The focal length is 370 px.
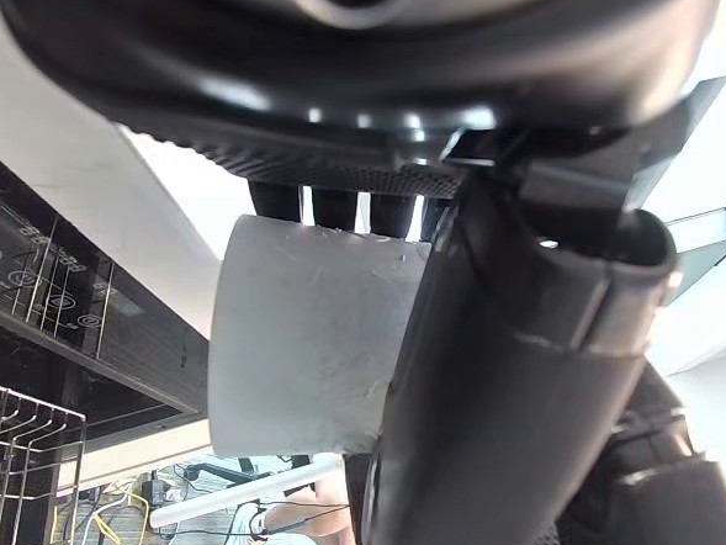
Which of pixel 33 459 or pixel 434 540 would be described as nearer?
pixel 434 540

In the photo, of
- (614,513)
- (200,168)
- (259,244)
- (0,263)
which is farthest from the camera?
(0,263)

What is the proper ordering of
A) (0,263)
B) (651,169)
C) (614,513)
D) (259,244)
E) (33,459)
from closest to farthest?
(651,169) < (614,513) < (259,244) < (0,263) < (33,459)

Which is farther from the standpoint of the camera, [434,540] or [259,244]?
[259,244]

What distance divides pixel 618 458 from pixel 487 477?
0.04 metres

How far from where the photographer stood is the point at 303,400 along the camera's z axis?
9.9cm

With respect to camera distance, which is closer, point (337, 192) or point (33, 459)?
point (337, 192)

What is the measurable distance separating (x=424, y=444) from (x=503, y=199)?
0.146 feet

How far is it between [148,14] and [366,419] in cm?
9.0

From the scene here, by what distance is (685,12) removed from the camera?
0.04 metres

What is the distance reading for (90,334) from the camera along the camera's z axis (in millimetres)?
316

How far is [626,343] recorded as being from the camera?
50 millimetres

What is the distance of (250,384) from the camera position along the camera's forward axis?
0.321 ft

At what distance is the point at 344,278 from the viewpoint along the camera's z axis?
4.08 inches

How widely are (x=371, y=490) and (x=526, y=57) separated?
0.284 ft

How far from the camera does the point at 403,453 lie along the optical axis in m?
0.07

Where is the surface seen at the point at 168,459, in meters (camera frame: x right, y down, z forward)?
(-0.286, 0.276, 0.571)

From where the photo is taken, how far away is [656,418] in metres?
0.07

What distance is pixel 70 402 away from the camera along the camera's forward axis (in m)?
0.42

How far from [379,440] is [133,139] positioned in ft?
0.46

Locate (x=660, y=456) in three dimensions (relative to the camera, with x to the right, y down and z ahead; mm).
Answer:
(63, 39, 73)

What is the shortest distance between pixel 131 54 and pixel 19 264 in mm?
289

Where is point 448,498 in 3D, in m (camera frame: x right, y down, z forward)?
(0.015, 0.041, 0.065)
